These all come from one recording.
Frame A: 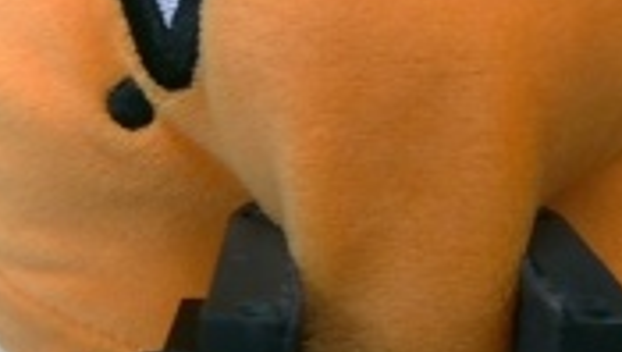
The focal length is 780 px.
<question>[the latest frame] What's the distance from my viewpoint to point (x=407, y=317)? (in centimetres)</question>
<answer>8.0</answer>
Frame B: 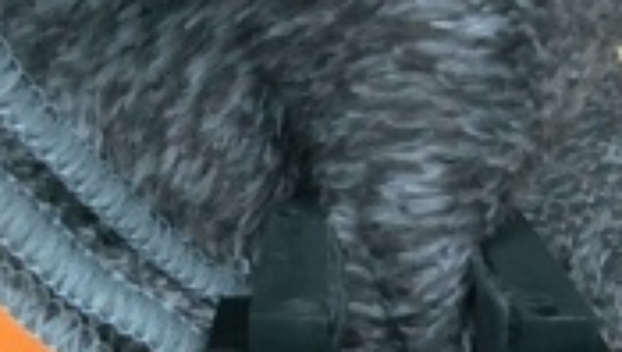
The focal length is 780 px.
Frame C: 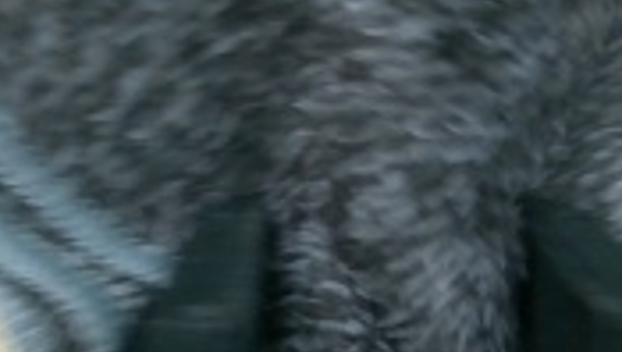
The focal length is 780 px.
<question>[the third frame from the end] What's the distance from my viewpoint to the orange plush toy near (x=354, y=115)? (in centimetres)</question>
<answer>7.6</answer>
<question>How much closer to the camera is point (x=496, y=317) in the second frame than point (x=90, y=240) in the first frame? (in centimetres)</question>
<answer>2.0</answer>
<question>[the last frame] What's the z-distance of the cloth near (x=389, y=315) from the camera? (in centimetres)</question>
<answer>8.9</answer>
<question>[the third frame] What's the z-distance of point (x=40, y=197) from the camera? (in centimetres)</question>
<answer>9.7</answer>
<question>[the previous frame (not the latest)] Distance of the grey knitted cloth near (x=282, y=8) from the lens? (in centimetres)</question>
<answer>8.7</answer>
